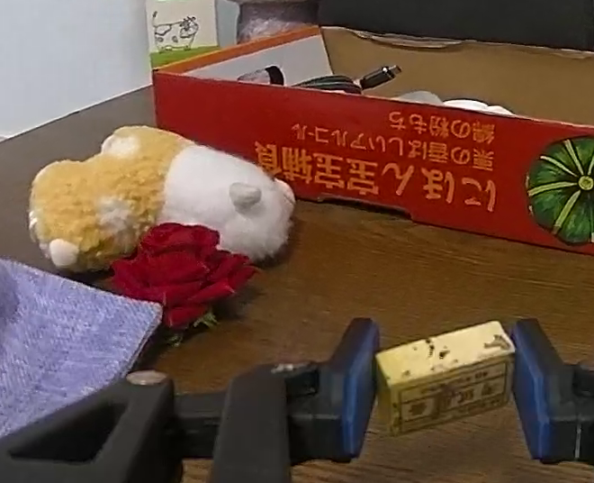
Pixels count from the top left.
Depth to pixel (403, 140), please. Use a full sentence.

The depth of pixel (403, 140) is 0.35 m.

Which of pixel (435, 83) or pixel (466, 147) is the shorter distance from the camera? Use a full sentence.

Out of pixel (435, 83) and pixel (466, 147), closest to the camera is pixel (466, 147).

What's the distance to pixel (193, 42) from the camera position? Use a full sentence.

The estimated depth of pixel (193, 42) from the camera is 0.65 m.

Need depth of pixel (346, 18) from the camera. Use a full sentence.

Relative to the camera, pixel (346, 18) sits at a depth of 0.60 m.

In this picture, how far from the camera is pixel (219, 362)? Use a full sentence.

The z-distance from the camera to pixel (219, 362) is 0.26 m.

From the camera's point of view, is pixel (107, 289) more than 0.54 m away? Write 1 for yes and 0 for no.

0

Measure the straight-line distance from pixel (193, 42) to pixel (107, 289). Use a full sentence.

From pixel (193, 42) to pixel (107, 289) it is 0.40 m.

